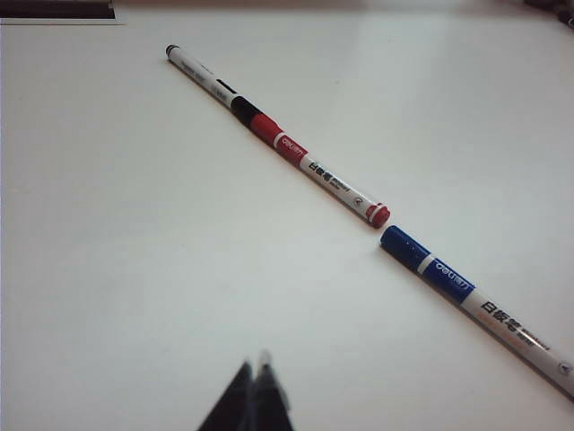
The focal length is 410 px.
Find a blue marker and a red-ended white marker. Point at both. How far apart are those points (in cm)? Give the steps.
Blue marker: pixel (397, 242), depth ~ 26.6 cm
Red-ended white marker: pixel (371, 210), depth ~ 28.7 cm
Gap in the image plane ~ 2.5 cm
Depth gap = 28.7 - 26.6 = 2.1 cm
Total distance = sqrt(gap in the image plane**2 + depth gap**2) = sqrt(2.5**2 + 2.1**2) = 3.3 cm
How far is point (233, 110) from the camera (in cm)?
36.6
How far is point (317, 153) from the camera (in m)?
0.345
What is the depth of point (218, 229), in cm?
26.8
